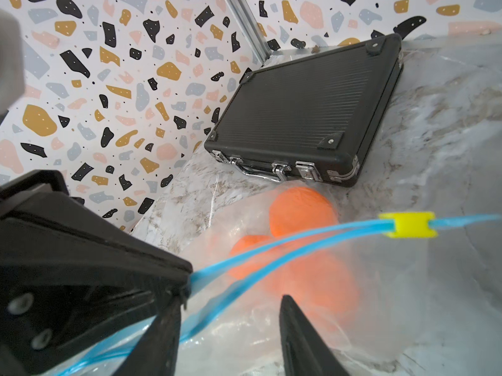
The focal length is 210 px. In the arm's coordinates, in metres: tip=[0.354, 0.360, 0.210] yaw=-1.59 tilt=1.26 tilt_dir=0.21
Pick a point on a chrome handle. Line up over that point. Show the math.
Chrome handle: pixel (279, 169)
Going straight down, the gripper lands at: (342, 352)
Gap right in the picture ≈ -0.010 m
Gap up in the picture ≈ 0.211 m
Picture right, in the arm's axes = (cos(yaw), sin(yaw)) = (cos(-1.59), sin(-1.59)) = (-0.019, -1.000)
Picture up, in the arm's axes = (-sin(yaw), cos(yaw)) = (1.000, -0.019)
Move = gap right × picture right + gap up × picture up = -0.010 × (-0.019, -1.000) + 0.211 × (1.000, -0.019) = (0.211, 0.006) m
Goal = tip + move = (0.354, 0.360) + (0.211, 0.006) = (0.565, 0.366) m
Length of the move = √(0.211² + 0.006²) = 0.211 m
Already lined up (within 0.02 m)? 0.211 ≥ 0.02, so no
